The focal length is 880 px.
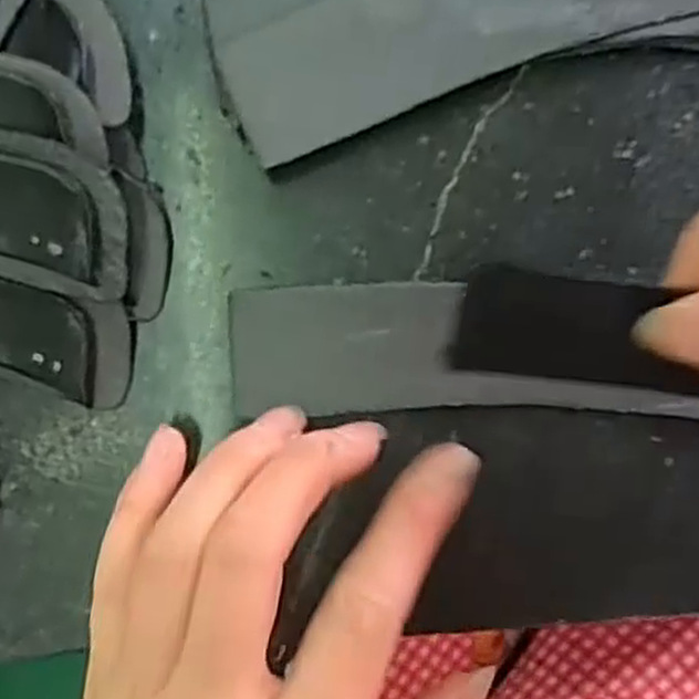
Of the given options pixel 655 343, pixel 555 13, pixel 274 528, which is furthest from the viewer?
pixel 555 13

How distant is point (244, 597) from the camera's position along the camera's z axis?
198mm

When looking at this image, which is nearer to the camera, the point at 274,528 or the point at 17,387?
the point at 274,528

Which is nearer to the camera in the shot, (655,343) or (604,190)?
(655,343)

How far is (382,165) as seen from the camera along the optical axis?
0.246 m

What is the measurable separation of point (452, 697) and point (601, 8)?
182 millimetres

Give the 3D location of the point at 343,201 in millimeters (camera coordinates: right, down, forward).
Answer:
(-2, -40, 247)

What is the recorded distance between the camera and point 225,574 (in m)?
0.199

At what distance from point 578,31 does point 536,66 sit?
0.55 inches

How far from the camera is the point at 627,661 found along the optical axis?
1.097 ft

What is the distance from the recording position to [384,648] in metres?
0.200

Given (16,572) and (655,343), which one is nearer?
(655,343)

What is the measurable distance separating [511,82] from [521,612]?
147 millimetres

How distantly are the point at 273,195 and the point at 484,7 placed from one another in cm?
7.3

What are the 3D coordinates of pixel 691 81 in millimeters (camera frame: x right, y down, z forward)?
(93, -73, 250)

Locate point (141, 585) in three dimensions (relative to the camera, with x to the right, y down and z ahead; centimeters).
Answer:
(-5.0, 5.7, 20.7)

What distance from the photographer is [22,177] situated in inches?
8.40

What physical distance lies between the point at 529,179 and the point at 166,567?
14.2 centimetres

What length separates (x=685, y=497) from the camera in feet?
0.825

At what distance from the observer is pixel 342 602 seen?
0.202 metres

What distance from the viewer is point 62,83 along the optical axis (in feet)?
0.726

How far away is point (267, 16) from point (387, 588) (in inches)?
5.91

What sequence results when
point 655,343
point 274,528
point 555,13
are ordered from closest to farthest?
1. point 655,343
2. point 274,528
3. point 555,13
